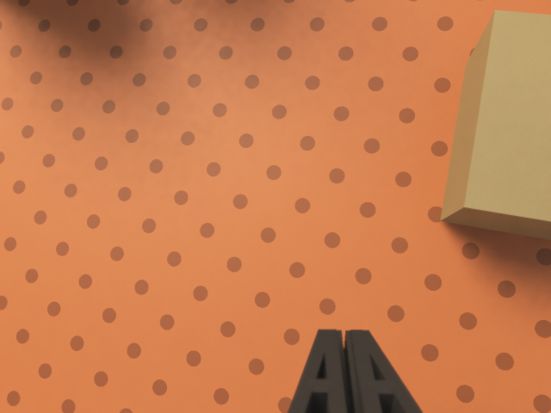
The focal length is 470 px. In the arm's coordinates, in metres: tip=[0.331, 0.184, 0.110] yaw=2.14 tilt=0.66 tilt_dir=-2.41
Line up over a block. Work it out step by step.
Block: at (504, 131)
Spot straight below the gripper: (348, 310)
Gap right in the image ≈ 0.049 m
Gap up in the image ≈ 0.058 m
Image right, in the arm's axes = (cos(yaw), sin(yaw)) = (cos(2.14), sin(2.14)) = (-0.539, 0.842)
Image up, in the arm's axes = (-sin(yaw), cos(yaw)) = (-0.842, -0.539)
Move = gap right × image right + gap up × image up = 0.049 × (-0.539, 0.842) + 0.058 × (-0.842, -0.539) = (-0.075, 0.010) m
New position = tip + move = (0.331, 0.184) + (-0.075, 0.010) = (0.256, 0.194) m
Length of the move = √((-0.075)² + 0.010²) = 0.076 m
Lined up already (within 0.02 m)? 0.076 ≥ 0.02, so no
